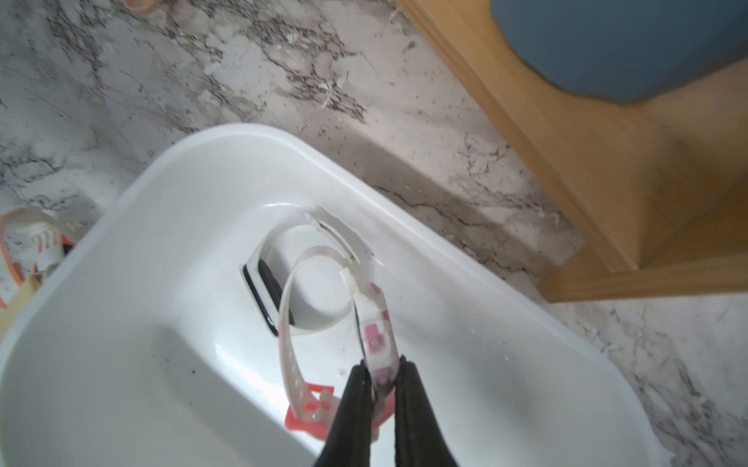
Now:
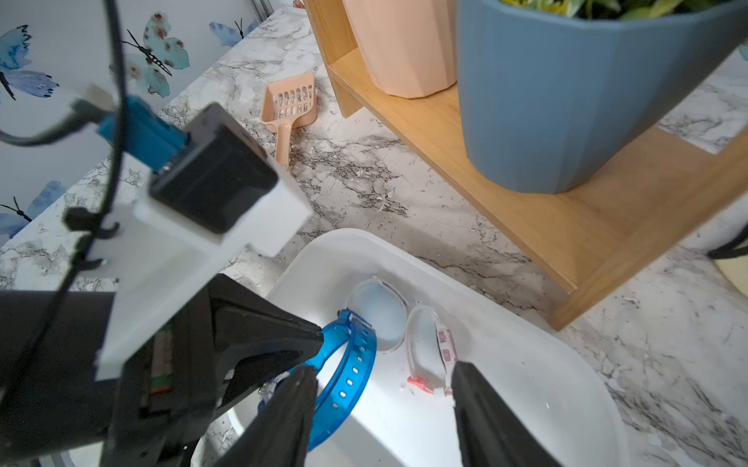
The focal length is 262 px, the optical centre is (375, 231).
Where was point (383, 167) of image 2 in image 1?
[331, 34]
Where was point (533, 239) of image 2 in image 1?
[580, 179]
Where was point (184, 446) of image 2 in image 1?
moved
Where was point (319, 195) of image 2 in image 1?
[220, 66]
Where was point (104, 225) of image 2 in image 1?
moved
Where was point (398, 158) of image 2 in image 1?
[357, 24]
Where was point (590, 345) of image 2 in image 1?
[582, 320]
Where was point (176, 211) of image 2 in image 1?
moved
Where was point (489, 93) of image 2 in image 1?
out of view
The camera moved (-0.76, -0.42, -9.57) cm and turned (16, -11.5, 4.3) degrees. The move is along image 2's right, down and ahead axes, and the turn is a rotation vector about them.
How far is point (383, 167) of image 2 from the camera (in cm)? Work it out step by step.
In image 1: (331, 34)
Lens distortion: small, but non-square pixels can throw off triangulation
Depth ≈ 34.2 cm
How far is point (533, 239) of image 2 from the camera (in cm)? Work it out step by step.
In image 1: (580, 179)
Lens distortion: small
Without the rotation = (580, 179) rotated by (-16, 11.5, -4.3) degrees = (671, 230)
Disparity in x = 671 - 533 = 138 px
Pixels from centre = 671 - 375 = 296 px
Depth = (focal length × move right - pixels from centre × move ahead) / disparity = (262 × (-0.76) - 296 × (-9.57)) / 138 = (-199.12 - (-2832.72)) / 138 = 2633.6 / 138 = 19.1 cm
